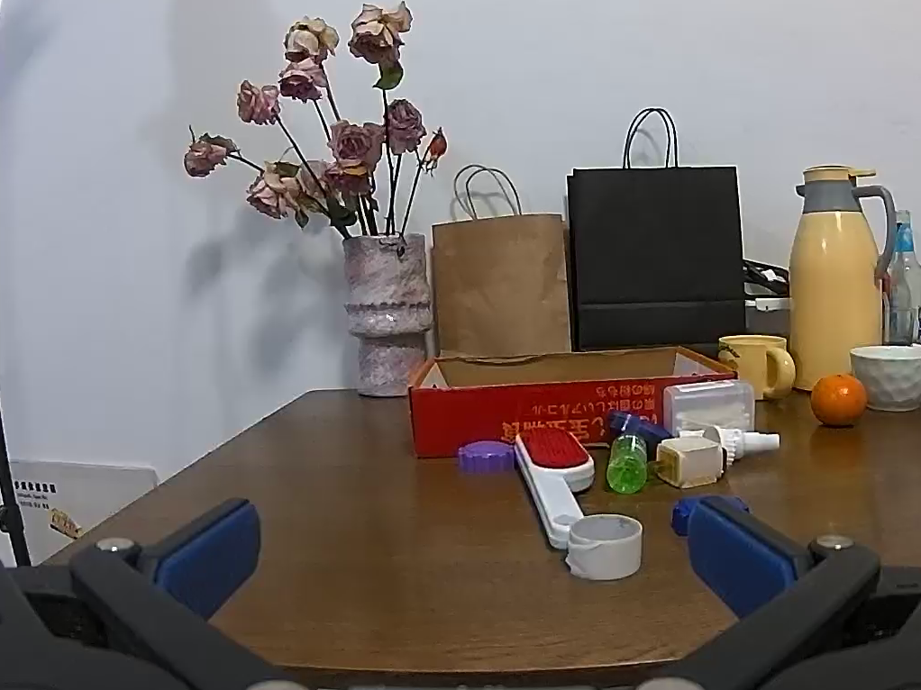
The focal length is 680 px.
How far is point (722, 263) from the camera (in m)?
0.935
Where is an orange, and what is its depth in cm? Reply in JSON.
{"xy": [838, 397], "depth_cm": 64.1}
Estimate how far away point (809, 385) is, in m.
0.838
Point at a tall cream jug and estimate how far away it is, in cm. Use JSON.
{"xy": [838, 267], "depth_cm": 80.0}
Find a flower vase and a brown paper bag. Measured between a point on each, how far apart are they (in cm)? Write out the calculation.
Flower vase: at (387, 279), depth ≈ 96.4 cm
Brown paper bag: at (503, 300), depth ≈ 100.9 cm
Offset in the image plane ≈ 17.0 cm
Depth offset = 100.9 − 96.4 = 4.5 cm
Distance = √(offset in the image plane² + depth offset²) = √(17.0² + 4.5²) = 17.6 cm
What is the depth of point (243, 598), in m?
0.361
